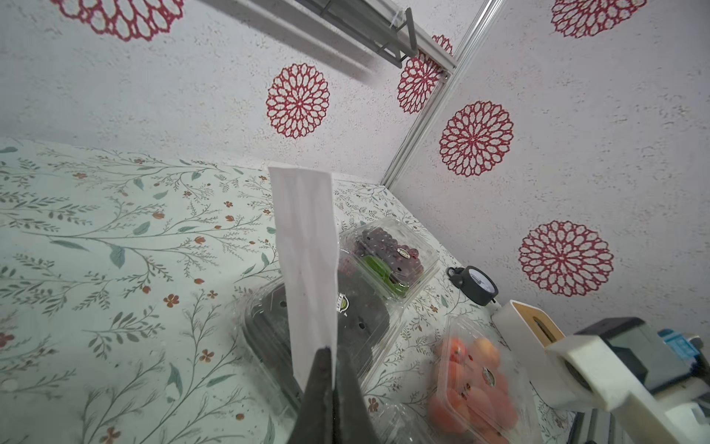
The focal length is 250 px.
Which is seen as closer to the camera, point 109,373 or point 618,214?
point 109,373

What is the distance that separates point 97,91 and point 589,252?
3.329 feet

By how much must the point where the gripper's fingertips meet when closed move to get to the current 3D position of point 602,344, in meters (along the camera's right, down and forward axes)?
(0.137, 0.010, 0.033)

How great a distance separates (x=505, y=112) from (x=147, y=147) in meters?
0.88

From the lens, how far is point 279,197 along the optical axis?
0.321 feet

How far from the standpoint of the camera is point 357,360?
0.25 meters

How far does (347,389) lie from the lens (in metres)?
0.07

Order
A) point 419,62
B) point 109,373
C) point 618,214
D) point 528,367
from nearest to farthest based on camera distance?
1. point 109,373
2. point 528,367
3. point 618,214
4. point 419,62

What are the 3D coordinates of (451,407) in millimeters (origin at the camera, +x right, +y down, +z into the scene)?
(141, 218, 305)

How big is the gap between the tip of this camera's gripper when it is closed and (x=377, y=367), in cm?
21.4

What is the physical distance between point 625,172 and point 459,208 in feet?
1.16

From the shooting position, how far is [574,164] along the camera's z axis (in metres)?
0.58

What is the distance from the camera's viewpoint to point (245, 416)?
24.5 cm

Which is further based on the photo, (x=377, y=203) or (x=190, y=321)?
(x=377, y=203)

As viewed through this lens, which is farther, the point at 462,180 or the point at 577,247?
the point at 462,180

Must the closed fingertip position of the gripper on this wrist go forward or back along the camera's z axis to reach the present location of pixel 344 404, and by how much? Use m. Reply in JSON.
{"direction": "back", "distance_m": 0.029}

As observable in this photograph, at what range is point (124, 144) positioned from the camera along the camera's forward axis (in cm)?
46.9

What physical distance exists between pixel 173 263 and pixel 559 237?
80.4 cm

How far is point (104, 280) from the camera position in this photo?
28.0cm

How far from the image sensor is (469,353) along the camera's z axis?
0.37 metres

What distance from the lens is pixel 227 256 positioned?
376 millimetres

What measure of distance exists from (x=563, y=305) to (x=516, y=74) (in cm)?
56.9

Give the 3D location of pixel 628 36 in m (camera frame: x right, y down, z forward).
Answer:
(0.611, -0.359, 0.519)

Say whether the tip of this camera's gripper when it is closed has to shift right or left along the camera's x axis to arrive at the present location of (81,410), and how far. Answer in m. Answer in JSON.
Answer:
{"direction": "left", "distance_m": 0.210}

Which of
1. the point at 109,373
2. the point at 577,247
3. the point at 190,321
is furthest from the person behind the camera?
the point at 577,247

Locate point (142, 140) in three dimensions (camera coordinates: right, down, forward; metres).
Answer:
(-0.378, -0.143, 0.480)

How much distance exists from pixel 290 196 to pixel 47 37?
0.52m
